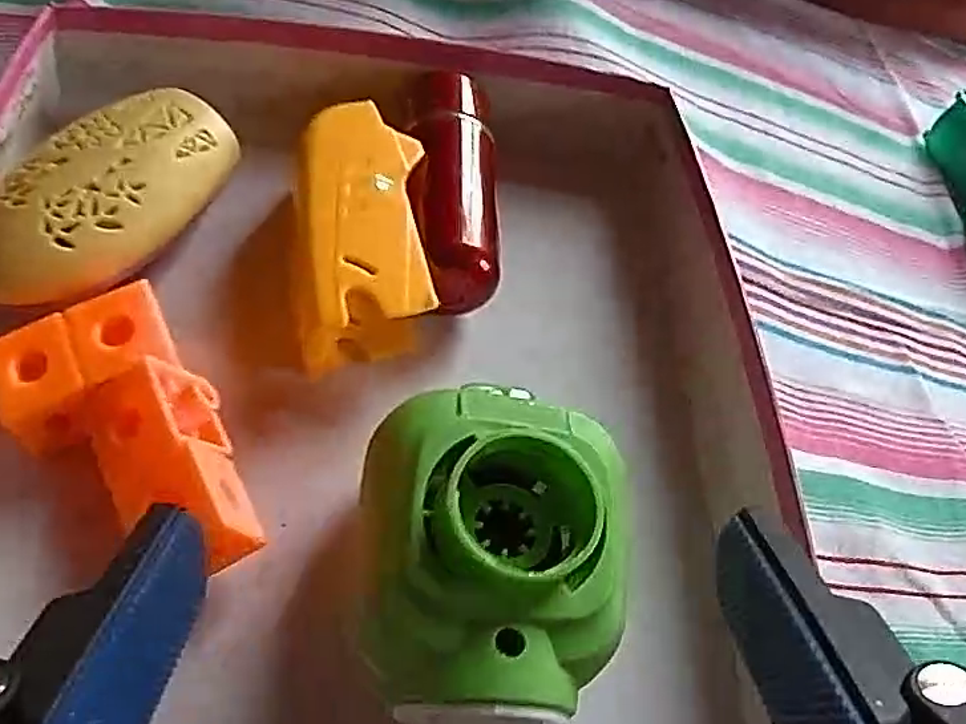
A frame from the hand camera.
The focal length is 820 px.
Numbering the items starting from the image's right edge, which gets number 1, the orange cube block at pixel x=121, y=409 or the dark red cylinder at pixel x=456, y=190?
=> the dark red cylinder
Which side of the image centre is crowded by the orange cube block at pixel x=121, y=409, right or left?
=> left
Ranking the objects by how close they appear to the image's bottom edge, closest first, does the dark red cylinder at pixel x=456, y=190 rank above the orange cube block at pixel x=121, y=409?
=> no
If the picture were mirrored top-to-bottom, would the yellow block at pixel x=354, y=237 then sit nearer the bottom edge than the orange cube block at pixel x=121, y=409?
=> yes
